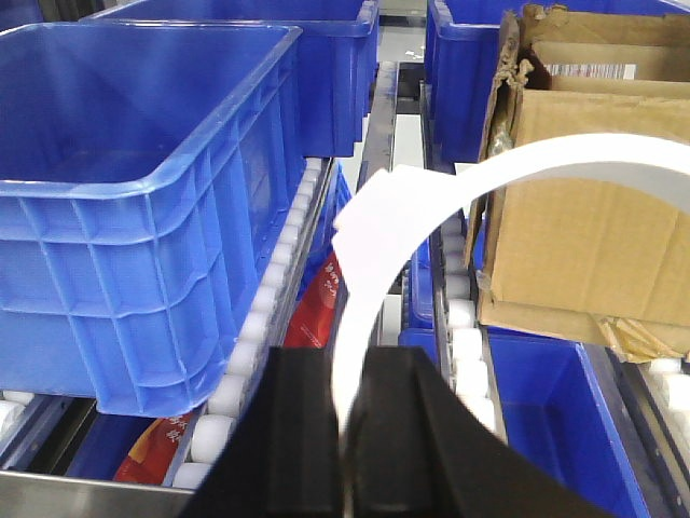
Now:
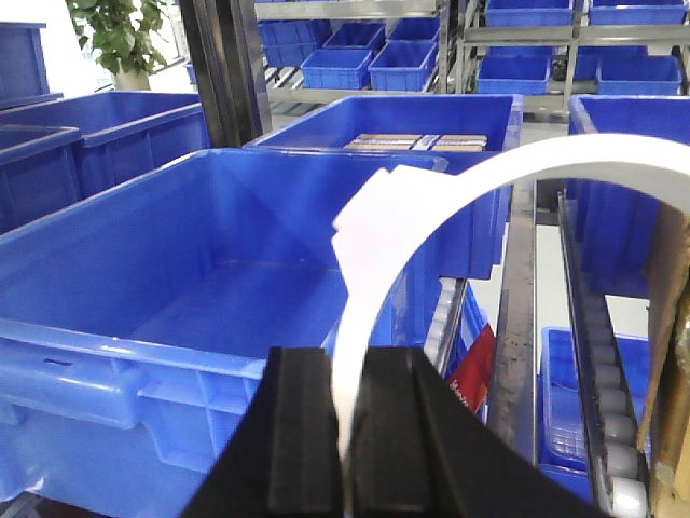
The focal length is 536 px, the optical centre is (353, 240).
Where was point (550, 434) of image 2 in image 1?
[417, 305]
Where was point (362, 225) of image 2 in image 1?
moved
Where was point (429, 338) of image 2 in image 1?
[293, 208]
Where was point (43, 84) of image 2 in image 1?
out of view
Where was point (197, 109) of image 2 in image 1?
out of view
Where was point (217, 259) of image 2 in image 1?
[65, 150]
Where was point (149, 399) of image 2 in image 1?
out of view
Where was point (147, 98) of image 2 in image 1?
out of view
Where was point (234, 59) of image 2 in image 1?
out of view
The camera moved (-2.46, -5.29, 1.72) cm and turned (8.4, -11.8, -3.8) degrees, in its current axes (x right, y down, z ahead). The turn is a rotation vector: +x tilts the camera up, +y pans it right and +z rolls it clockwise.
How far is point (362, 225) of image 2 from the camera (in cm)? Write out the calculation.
Same point in image 1: it moved, so can't triangulate
Depth ≈ 12.7 cm
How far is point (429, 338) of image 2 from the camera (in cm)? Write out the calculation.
Same point in image 1: (293, 208)
Lens distortion: small
With the camera's turn undone = (293, 208) rotated by (-8.4, 11.8, 3.8) degrees = (404, 287)
Disparity in y = 287 - 338 = -51 px
Pixels from centre = 287 - 240 = 47 px
Depth = (focal length * move down - pixels from centre * move ahead) / disparity = (536 * (-5.29) - 47 * 1.72) / (-51) = (-2835.44 - 80.84) / (-51) = -2916.28 / (-51) = 57.2 cm
